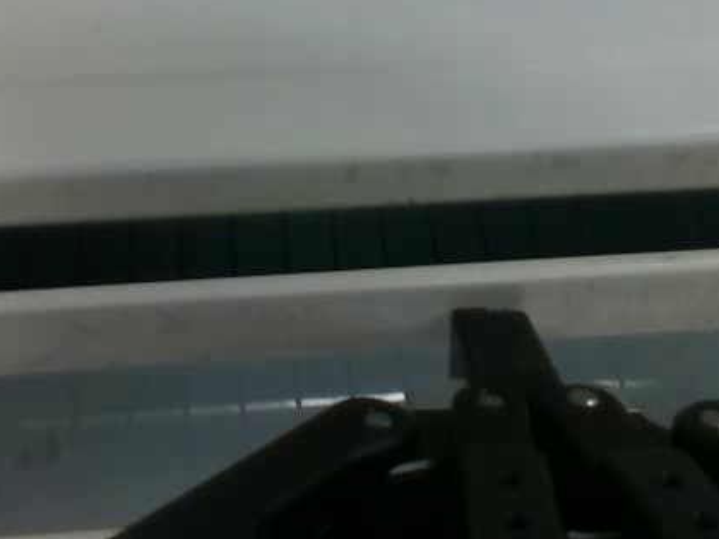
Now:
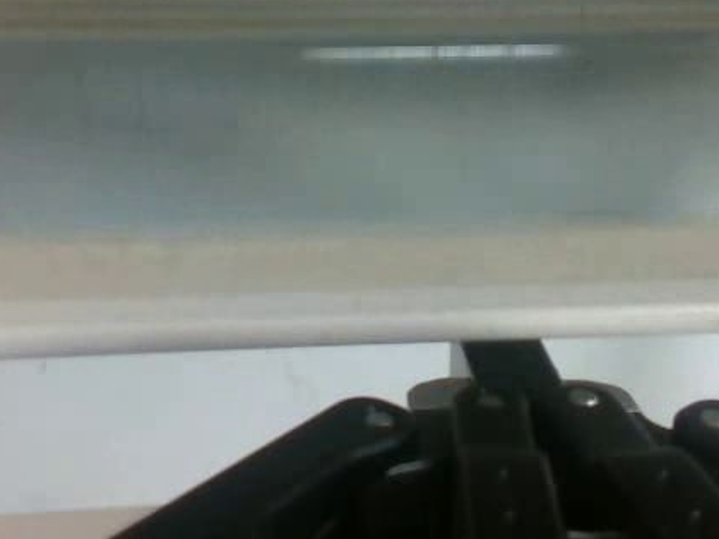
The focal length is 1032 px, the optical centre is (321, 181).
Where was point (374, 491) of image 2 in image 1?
moved
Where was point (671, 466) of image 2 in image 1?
on the gripper
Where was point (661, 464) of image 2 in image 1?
on the gripper
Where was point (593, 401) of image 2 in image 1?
on the gripper
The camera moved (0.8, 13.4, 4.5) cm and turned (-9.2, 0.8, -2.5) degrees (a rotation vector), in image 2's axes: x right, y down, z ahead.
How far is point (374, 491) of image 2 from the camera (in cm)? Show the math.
Match in image 1: it moved, so can't triangulate
Depth by eye ≈ 12.6 cm
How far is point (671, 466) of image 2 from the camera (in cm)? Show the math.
Match in image 1: it moves with the camera, so can't triangulate
Depth by eye ≈ 11.4 cm
